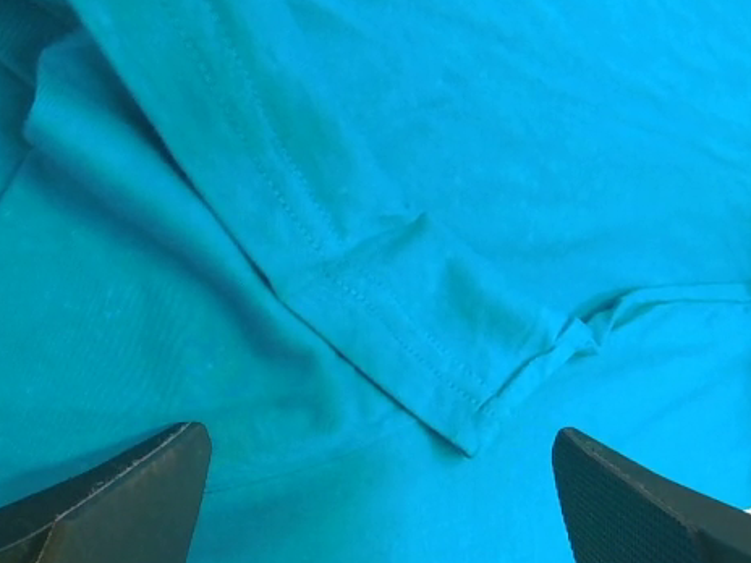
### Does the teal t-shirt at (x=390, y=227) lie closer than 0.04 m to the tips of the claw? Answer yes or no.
no

